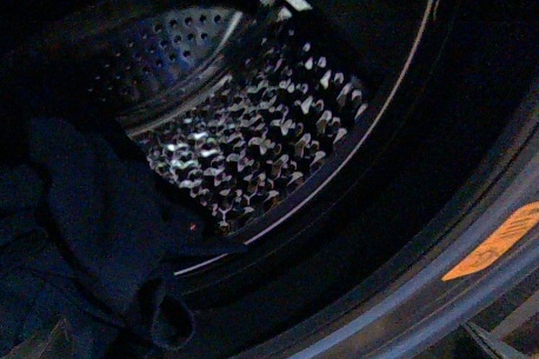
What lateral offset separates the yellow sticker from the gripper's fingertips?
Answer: right: 15.7 centimeters
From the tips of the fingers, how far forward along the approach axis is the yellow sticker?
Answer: 14.4 centimeters
